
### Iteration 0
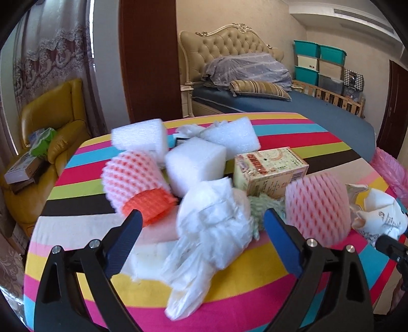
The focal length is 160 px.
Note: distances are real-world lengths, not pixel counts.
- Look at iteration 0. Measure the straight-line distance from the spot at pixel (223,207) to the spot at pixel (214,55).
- 2.152 meters
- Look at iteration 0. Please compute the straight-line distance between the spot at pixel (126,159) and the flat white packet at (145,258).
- 0.120 meters

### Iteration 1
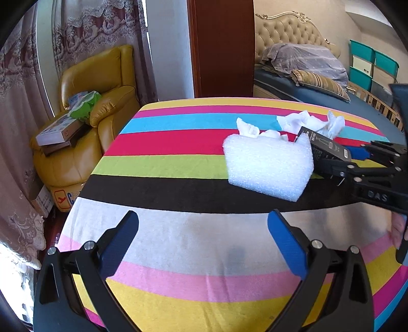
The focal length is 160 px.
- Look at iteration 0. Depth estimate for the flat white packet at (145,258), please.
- 0.137 meters
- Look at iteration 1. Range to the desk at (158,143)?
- 0.250 meters
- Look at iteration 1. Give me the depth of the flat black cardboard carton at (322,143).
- 0.151 meters
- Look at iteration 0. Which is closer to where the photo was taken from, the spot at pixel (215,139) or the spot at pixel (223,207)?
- the spot at pixel (223,207)
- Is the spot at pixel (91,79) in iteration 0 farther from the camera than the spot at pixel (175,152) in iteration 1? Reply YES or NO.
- YES
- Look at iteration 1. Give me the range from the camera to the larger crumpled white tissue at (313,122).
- 0.188 meters
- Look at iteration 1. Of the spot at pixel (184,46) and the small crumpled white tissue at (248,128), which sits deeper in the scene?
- the spot at pixel (184,46)
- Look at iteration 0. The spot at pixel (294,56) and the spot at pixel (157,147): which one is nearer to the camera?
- the spot at pixel (157,147)
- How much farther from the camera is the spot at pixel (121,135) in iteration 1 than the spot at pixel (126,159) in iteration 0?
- 0.104 meters
